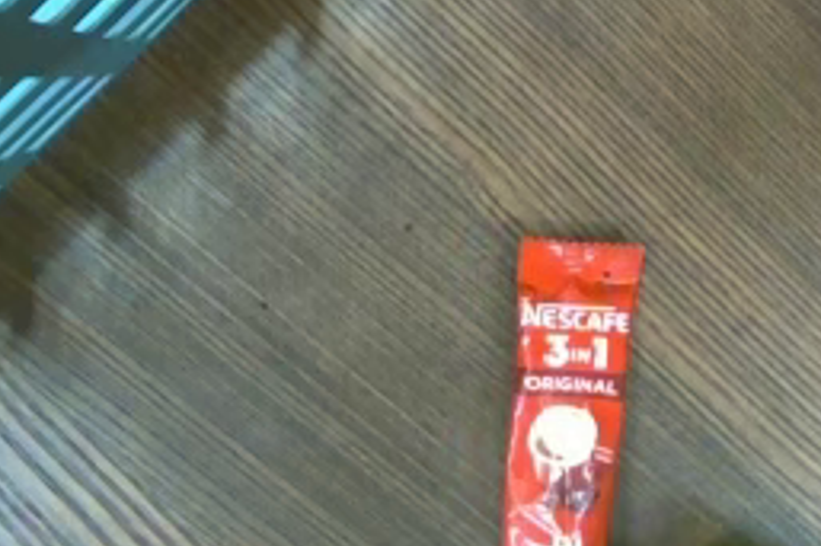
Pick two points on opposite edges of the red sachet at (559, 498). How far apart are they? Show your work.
True size: about 2.9 cm
Endpoints: (506, 494), (611, 503)
Size in the image = sqrt((611 - 506)^2 + (503 - 494)^2) = 105 px
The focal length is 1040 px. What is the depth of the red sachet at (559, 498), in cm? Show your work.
Distance = focal length * true size / size in the image = 1040 * 2.9 / 105 = 28.7 cm
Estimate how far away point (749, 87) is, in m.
0.29
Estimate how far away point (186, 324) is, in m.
0.29
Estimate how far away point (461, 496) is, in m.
0.29
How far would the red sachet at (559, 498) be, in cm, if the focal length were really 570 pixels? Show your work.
Distance = focal length * true size / size in the image = 570 * 2.9 / 105 = 15.7 cm
